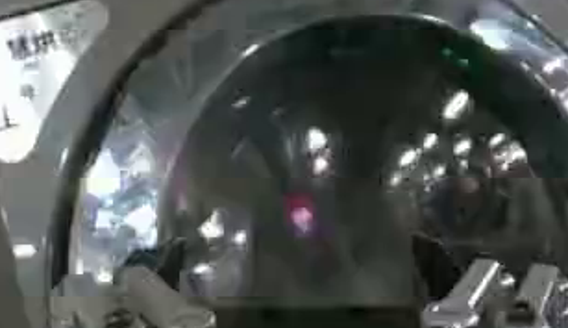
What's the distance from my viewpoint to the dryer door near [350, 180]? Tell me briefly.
The dryer door near [350, 180] lies at roughly 57.6 cm from the camera.
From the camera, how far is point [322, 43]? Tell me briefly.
In camera coordinates, point [322, 43] has a depth of 57.1 cm.
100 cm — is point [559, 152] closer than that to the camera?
Yes
